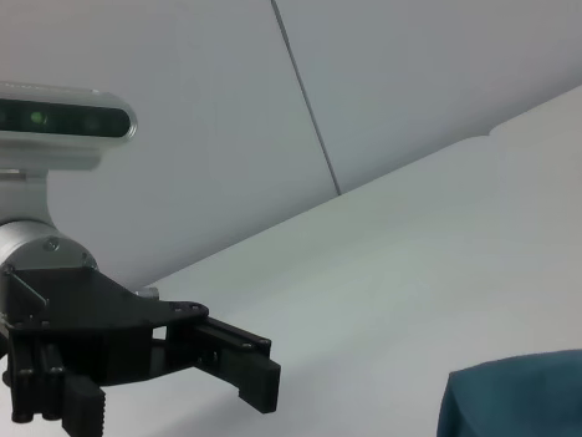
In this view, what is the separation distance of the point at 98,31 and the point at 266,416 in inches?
18.01

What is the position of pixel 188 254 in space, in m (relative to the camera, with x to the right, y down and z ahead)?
(-0.121, 0.042, 0.880)

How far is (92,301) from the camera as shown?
39.3cm

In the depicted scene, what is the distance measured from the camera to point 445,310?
0.575 meters

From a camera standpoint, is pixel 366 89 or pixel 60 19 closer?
pixel 60 19

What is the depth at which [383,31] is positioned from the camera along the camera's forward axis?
2.876 ft

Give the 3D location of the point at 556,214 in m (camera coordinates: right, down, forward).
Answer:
(0.224, -0.003, 0.654)

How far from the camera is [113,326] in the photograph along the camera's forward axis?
36.8cm

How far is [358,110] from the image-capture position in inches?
35.21

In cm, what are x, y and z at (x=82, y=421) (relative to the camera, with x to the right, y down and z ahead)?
(-8.8, 8.6, 31.7)

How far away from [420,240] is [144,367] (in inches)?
14.97

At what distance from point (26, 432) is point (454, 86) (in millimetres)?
610

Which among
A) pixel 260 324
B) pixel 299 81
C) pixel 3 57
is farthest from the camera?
pixel 299 81

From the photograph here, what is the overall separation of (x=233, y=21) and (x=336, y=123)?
17.0 centimetres

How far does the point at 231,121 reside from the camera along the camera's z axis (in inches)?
33.64

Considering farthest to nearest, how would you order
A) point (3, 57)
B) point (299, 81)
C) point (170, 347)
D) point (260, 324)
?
1. point (299, 81)
2. point (3, 57)
3. point (260, 324)
4. point (170, 347)

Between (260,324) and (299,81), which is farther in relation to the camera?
(299,81)

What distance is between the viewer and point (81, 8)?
30.44 inches

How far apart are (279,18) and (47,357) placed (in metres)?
0.581

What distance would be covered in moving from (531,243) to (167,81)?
0.420m

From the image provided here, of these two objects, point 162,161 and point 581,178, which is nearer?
point 581,178

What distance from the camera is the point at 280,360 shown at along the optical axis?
596mm

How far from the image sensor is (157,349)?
39.4 centimetres
